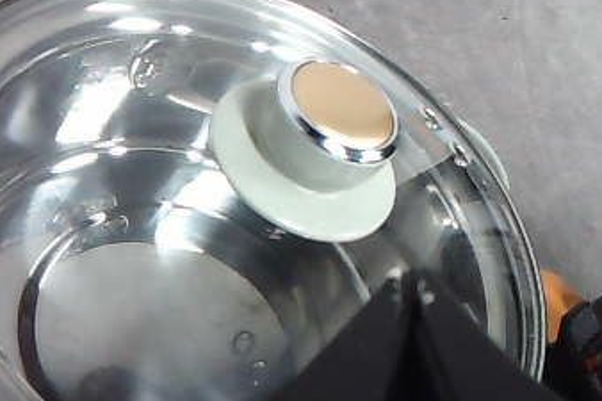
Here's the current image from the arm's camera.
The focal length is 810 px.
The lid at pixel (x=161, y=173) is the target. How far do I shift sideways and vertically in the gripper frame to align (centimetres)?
Shift 11.1 cm to the left and 7.0 cm down.

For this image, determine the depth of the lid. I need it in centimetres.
It's 36.0 cm away.

